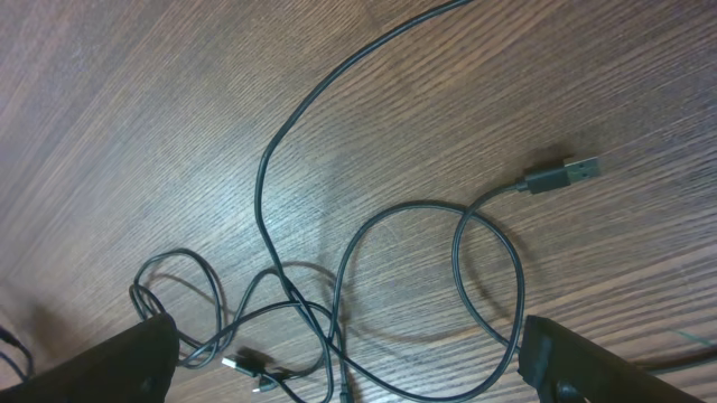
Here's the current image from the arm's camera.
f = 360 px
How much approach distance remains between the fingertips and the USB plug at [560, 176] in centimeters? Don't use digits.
eight centimetres

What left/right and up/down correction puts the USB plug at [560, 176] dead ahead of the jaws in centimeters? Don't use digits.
right by nine centimetres; up by one centimetre

